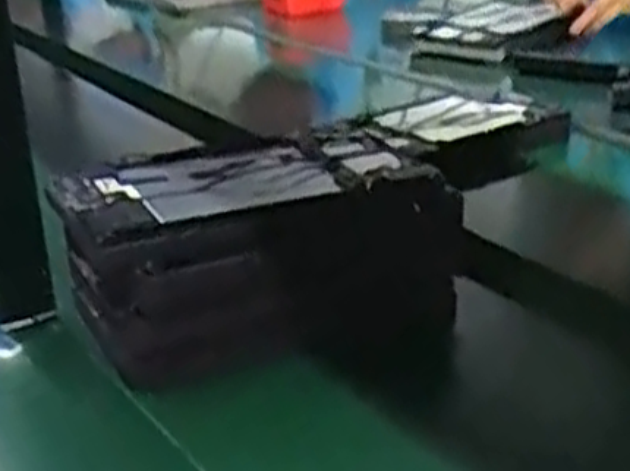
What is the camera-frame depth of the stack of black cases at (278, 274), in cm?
73.9
